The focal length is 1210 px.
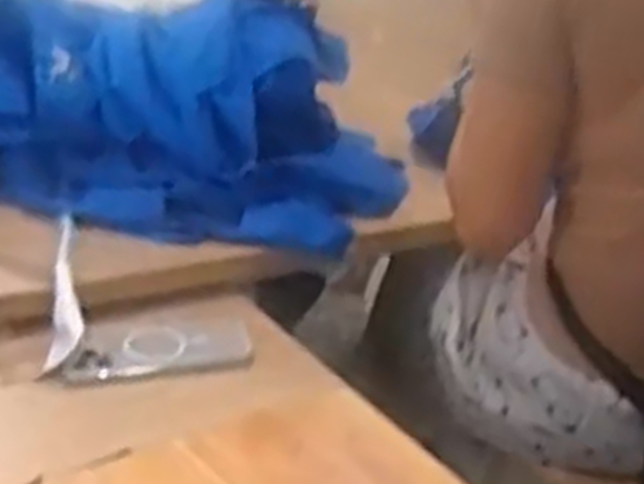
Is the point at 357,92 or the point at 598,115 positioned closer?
the point at 598,115

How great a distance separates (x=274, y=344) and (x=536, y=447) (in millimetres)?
279

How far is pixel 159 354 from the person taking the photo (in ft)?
3.427

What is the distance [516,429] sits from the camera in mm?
1137

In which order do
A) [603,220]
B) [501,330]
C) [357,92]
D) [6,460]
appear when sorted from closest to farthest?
[6,460] → [603,220] → [501,330] → [357,92]

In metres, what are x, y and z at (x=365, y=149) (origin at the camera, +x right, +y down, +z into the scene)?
(0.047, -0.102, 1.325)

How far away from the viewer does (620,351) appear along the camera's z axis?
3.454 ft

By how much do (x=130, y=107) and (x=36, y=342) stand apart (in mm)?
266

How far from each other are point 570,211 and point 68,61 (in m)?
0.501

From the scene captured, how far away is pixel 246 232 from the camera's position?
1186 millimetres

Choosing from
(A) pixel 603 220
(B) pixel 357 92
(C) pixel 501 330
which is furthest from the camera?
(B) pixel 357 92

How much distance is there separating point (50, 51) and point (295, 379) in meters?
0.423

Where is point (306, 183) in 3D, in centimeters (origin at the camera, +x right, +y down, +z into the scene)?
(-1.5, -5.7, 117.1)

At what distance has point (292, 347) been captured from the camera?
1.061 metres

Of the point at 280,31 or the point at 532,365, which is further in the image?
the point at 280,31

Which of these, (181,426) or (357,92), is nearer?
(181,426)

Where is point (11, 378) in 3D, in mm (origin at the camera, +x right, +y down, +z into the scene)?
(-258, 113, 1012)

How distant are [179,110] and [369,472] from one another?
0.450 m

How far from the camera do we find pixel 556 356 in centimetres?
108.7

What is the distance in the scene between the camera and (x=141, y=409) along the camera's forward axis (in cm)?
96.4

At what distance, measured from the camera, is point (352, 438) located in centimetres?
94.5

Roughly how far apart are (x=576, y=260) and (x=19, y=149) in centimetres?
56.4

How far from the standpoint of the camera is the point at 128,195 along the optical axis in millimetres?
1177
